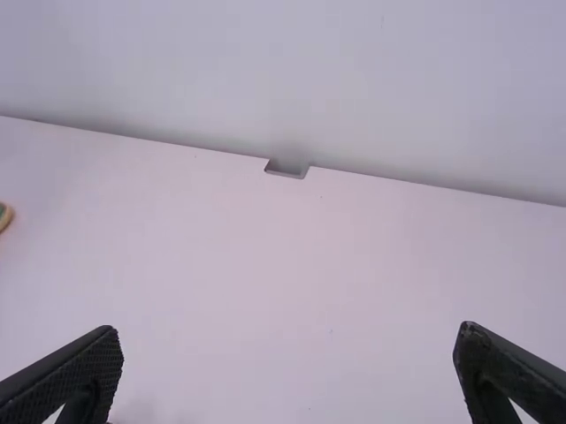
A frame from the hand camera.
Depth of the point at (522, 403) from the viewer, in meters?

Roughly 0.068 m.

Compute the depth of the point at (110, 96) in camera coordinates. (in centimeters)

59.7 cm or so.

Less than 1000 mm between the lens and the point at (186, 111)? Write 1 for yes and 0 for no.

1

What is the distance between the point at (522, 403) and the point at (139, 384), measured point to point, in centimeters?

Close to 35.8 cm.

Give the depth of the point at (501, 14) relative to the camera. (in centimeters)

Depth: 32.6 cm.

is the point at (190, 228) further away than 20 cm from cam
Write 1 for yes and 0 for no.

1

